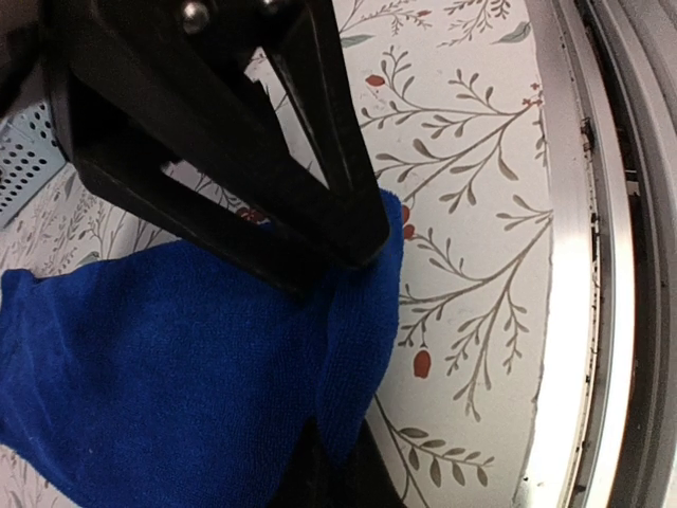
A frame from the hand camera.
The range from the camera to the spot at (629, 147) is 4.4 inches.
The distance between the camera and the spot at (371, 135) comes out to 5.8 inches.
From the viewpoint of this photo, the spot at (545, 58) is 5.1 inches away.
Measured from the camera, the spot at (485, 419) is 3.6 inches away.
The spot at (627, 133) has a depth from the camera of 4.5 inches.
